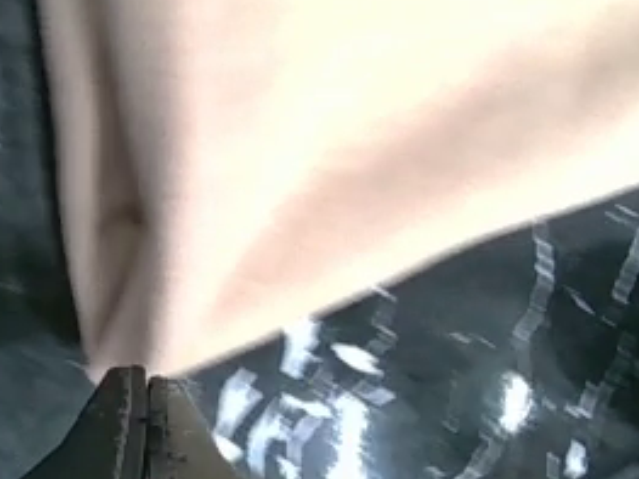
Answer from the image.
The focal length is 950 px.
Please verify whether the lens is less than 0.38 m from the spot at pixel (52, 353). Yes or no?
yes
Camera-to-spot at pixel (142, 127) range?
approx. 0.14 m
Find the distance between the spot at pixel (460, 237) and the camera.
approx. 0.20 m
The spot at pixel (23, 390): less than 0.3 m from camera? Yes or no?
yes
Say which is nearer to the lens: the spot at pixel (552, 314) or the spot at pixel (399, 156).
the spot at pixel (399, 156)
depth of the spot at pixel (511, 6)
approx. 0.19 m
